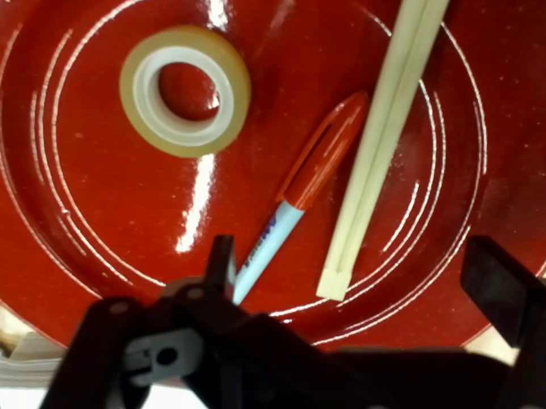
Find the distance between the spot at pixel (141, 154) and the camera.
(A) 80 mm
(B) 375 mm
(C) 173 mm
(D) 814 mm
(C)
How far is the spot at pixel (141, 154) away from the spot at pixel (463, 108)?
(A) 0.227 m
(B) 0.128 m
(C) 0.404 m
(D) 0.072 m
(B)
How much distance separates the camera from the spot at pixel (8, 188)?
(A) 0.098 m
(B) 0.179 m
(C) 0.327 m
(B)
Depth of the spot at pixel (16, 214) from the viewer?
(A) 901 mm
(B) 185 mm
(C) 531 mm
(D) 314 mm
(B)
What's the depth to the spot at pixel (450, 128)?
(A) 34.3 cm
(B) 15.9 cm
(B)
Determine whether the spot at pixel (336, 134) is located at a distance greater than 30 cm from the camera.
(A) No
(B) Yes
(A)
